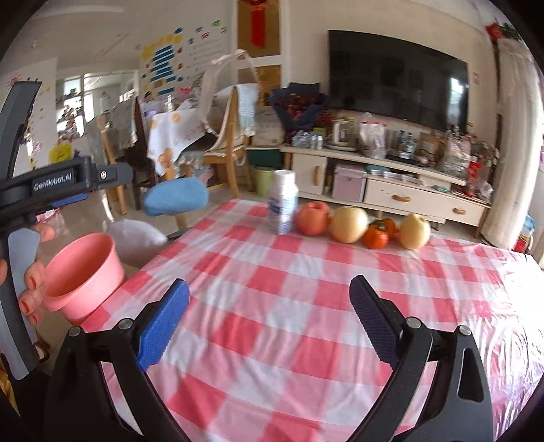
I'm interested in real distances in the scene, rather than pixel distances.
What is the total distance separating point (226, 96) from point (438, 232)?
6.403ft

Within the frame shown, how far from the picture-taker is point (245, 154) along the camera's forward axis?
5.469 feet

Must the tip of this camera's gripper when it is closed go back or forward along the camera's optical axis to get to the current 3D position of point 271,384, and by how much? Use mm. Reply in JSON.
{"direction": "forward", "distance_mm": 58}

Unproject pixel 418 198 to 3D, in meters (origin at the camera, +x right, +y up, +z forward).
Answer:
(1.083, 0.167, 1.223)

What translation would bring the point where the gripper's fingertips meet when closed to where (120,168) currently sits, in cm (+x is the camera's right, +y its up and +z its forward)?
(-12.2, 8.0, 0.6)

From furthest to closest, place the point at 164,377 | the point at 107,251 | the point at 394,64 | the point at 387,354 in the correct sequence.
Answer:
the point at 394,64
the point at 107,251
the point at 164,377
the point at 387,354

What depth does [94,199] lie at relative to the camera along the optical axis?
1973mm

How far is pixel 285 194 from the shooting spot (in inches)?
16.51

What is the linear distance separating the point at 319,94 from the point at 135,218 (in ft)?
5.853

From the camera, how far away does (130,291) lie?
300mm

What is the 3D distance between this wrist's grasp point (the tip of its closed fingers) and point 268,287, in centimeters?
21.3

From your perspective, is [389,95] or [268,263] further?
[389,95]

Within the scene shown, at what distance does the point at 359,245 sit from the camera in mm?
423

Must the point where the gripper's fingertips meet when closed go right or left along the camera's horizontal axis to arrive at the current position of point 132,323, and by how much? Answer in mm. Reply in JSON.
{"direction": "left", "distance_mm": 57}

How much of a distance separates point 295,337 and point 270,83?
182.6 centimetres

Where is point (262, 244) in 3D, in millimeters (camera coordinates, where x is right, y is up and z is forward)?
(-14, -48, 435)

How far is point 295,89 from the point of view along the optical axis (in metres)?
1.407

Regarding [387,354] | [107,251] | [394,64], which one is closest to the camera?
[387,354]

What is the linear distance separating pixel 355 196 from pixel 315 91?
869 millimetres

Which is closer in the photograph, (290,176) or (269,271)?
(269,271)

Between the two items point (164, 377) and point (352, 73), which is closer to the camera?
point (164, 377)

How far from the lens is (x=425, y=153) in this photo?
3.967 ft

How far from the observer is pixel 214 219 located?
1.733 ft

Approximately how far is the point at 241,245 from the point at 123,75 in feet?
17.230

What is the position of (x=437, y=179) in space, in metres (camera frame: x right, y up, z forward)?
(1.239, 0.313, 1.142)

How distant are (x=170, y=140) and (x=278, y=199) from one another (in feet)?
3.853

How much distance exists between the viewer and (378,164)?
1255 mm
